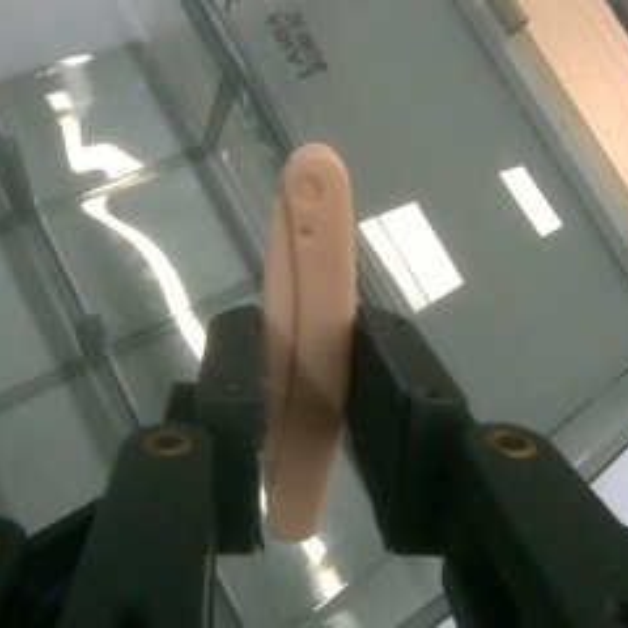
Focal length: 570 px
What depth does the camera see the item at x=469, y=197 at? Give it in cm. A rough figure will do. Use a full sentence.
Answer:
The distance between the camera and the item at x=469, y=197 comes out to 21cm.
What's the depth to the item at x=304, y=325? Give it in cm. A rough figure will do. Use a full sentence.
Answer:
The photo places the item at x=304, y=325 at a depth of 9cm.
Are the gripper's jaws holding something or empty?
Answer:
Holding something
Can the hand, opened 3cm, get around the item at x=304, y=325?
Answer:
yes
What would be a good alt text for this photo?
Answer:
A black robotic gripper holds a slim, peach-coloured object above a clear, glossy surface.
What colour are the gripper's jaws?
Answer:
Black
